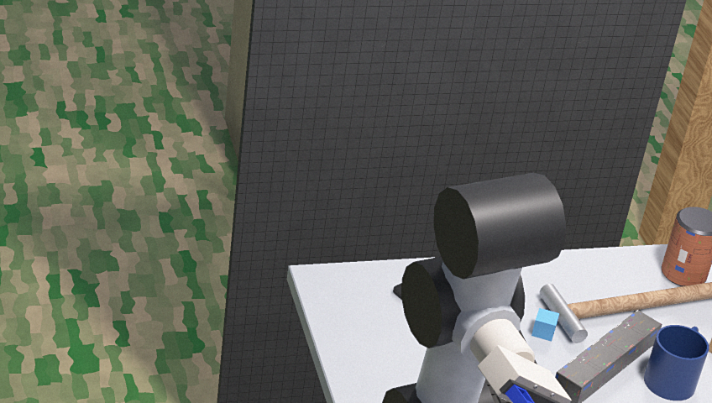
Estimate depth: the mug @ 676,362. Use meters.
2.13 meters

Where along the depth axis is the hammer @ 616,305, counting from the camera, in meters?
2.30 meters

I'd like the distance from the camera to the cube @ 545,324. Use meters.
2.23 meters

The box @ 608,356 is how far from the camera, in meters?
2.17 meters

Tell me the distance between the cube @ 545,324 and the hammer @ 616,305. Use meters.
0.14 meters

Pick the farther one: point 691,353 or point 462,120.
Point 462,120

